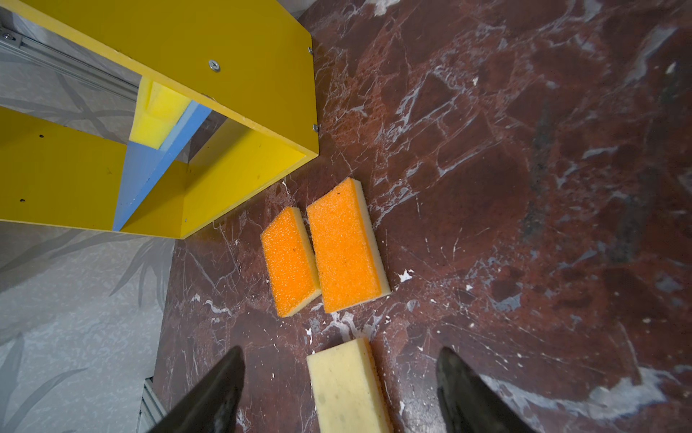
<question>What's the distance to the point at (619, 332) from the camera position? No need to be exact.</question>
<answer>about 132 mm</answer>
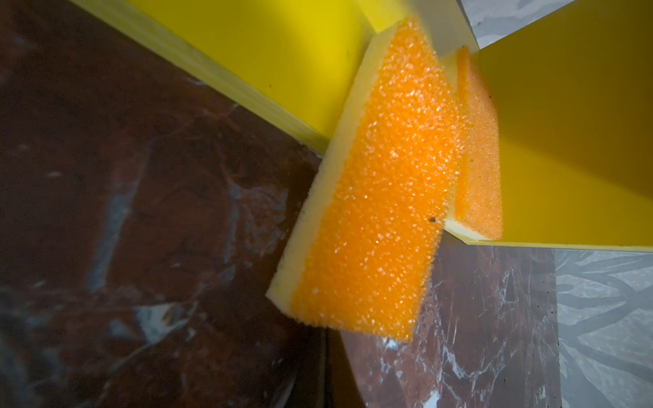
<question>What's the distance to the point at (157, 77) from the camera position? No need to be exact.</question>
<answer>about 70 mm</answer>
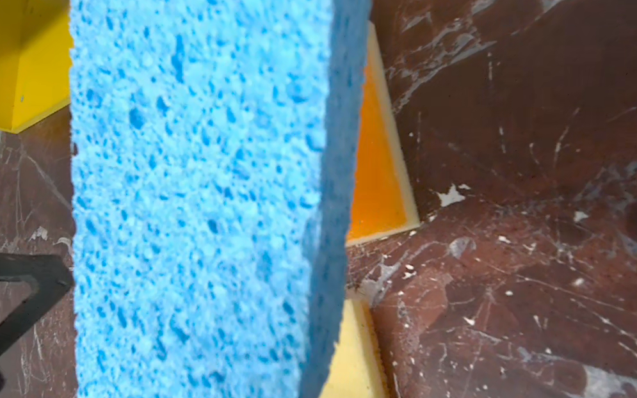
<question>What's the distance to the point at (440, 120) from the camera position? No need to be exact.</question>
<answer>about 230 mm</answer>
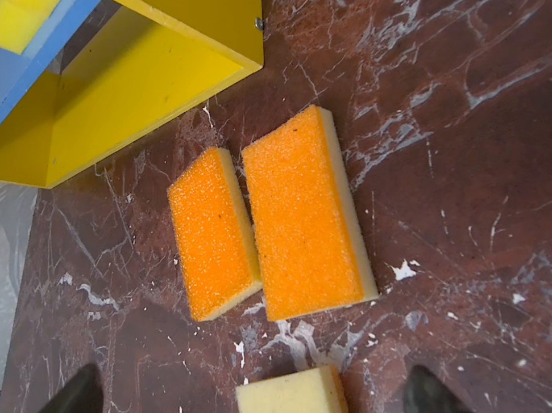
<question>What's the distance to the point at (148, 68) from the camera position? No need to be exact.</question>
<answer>about 425 mm</answer>
